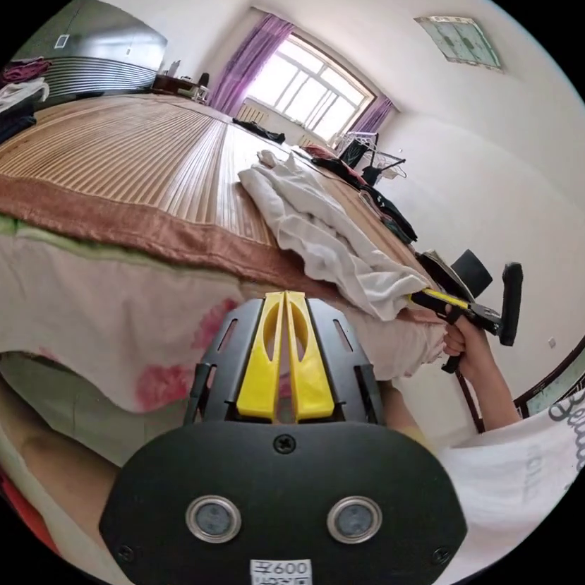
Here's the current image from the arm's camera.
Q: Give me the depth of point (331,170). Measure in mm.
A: ~1546 millimeters
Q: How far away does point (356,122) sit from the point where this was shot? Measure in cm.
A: ~357.2 centimeters
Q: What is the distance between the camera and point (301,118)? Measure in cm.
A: ~351.5 centimeters
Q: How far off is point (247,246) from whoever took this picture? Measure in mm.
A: ~258 millimeters
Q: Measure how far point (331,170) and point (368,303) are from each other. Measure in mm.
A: ~1658 millimeters
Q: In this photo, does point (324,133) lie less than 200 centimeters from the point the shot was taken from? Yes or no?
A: no
